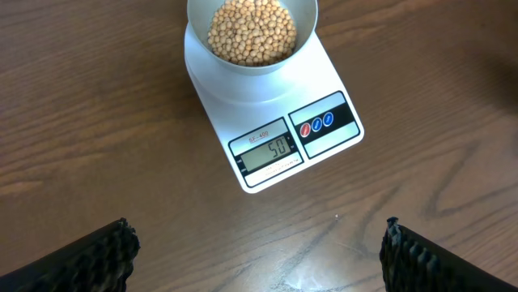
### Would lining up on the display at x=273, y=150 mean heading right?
Yes.

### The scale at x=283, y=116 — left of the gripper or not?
No.

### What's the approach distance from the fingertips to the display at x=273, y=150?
184 millimeters.

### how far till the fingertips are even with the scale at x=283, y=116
203 millimeters.

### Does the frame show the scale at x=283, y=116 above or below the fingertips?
Above.

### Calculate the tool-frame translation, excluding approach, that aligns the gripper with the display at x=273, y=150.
Right 14 millimeters / down 57 millimeters.

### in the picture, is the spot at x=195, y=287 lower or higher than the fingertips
Lower.

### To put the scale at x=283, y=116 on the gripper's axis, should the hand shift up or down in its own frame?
Down.

